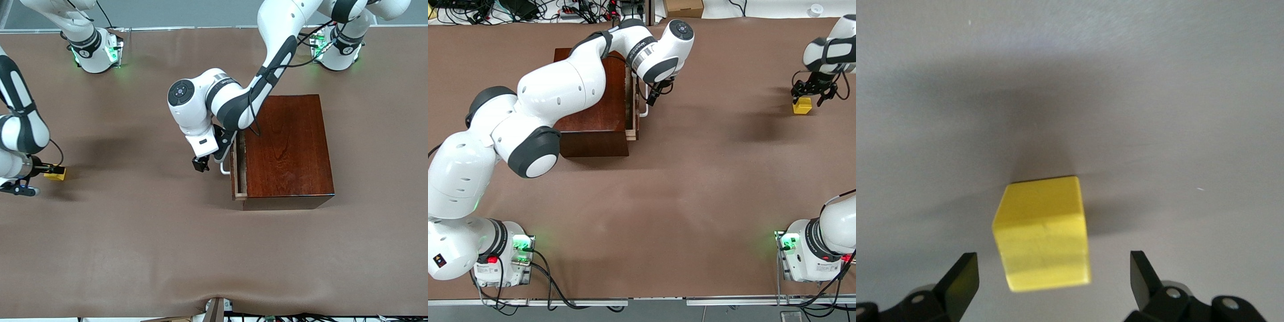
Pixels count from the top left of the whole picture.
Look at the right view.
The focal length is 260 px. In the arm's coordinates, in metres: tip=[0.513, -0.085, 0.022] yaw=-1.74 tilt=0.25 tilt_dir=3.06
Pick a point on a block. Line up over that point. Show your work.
Block: at (1043, 234)
Going straight down, the gripper lands at: (1054, 256)
Gap right in the picture ~ -0.004 m
Gap up in the picture ~ 0.032 m
Picture right, in the arm's axes = (cos(yaw), sin(yaw)) = (cos(-1.74), sin(-1.74)) = (-0.168, -0.986)
Picture up, in the arm's axes = (-sin(yaw), cos(yaw)) = (0.986, -0.168)
Move = gap right * picture right + gap up * picture up = -0.004 * (-0.168, -0.986) + 0.032 * (0.986, -0.168) = (0.032, -0.001) m
New position = tip + move = (0.513, -0.085) + (0.032, -0.001) = (0.545, -0.086) m
Length of the move = sqrt(0.032**2 + (-0.001)**2) = 0.032 m
Lined up before moving (within 0.02 m)? 0.032 >= 0.02, so no
